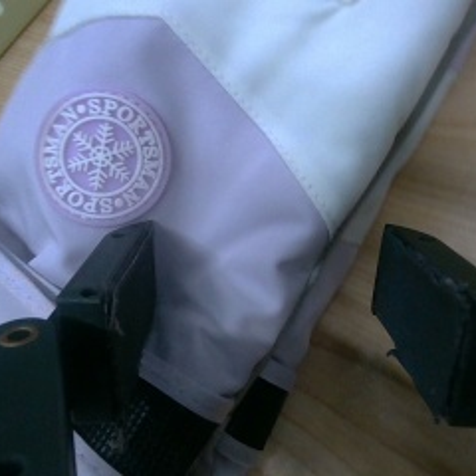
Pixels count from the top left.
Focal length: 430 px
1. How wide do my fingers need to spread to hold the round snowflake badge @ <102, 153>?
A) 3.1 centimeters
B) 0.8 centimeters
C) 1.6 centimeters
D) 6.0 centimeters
A) 3.1 centimeters
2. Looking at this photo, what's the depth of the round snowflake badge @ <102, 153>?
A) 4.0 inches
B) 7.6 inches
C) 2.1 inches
A) 4.0 inches
